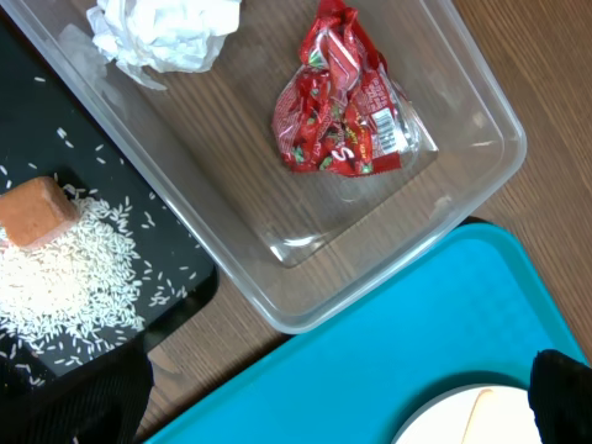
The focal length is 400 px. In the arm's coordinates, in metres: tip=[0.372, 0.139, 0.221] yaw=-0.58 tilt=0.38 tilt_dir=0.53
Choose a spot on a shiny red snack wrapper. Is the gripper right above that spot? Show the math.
Shiny red snack wrapper: at (344, 136)
Going straight down, the gripper lands at: (289, 233)
Offset right in the image ≈ 0.038 m
Offset up in the image ≈ 0.073 m
Image right, in the arm's axes = (cos(yaw), sin(yaw)) = (cos(-0.58), sin(-0.58)) = (0.836, -0.548)
Image up, in the arm's axes = (-sin(yaw), cos(yaw)) = (0.548, 0.836)
Move = offset right * image right + offset up * image up = 0.038 * (0.836, -0.548) + 0.073 * (0.548, 0.836) = (0.072, 0.040) m
New position = tip + move = (0.372, 0.139) + (0.072, 0.040) = (0.444, 0.179) m
Distance to move = sqrt(0.072^2 + 0.040^2) = 0.082 m
Lined up (within 0.02 m)? 0.082 >= 0.02, so no
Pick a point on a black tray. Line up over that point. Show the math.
Black tray: at (10, 110)
Going straight down, the gripper lands at: (289, 233)
Offset right in the image ≈ -0.190 m
Offset up in the image ≈ 0.088 m
Image right, in the arm's axes = (cos(yaw), sin(yaw)) = (cos(-0.58), sin(-0.58)) = (0.836, -0.548)
Image up, in the arm's axes = (-sin(yaw), cos(yaw)) = (0.548, 0.836)
Move = offset right * image right + offset up * image up = -0.190 * (0.836, -0.548) + 0.088 * (0.548, 0.836) = (-0.111, 0.178) m
New position = tip + move = (0.372, 0.139) + (-0.111, 0.178) = (0.261, 0.317) m
Distance to move = sqrt((-0.111)^2 + 0.178^2) = 0.210 m
Lined up to begin with (within 0.02 m)? 0.210 >= 0.02, so no
